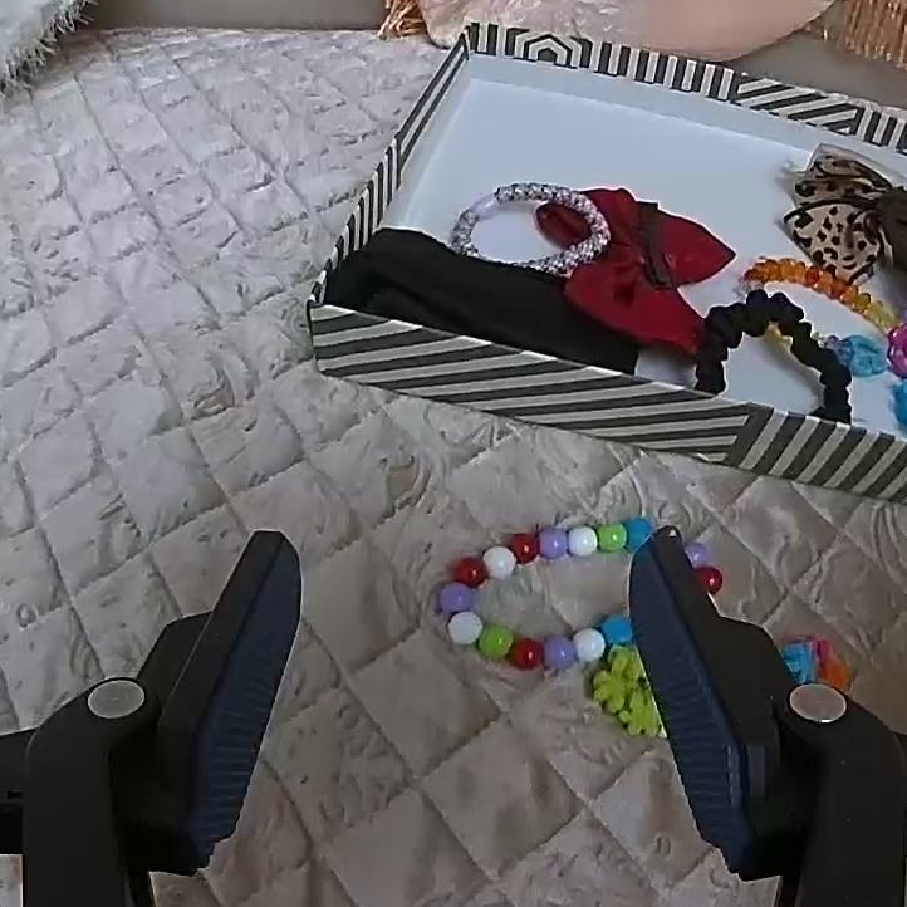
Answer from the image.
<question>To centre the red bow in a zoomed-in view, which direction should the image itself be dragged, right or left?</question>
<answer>left</answer>
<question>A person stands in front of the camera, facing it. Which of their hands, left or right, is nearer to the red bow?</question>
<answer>left</answer>
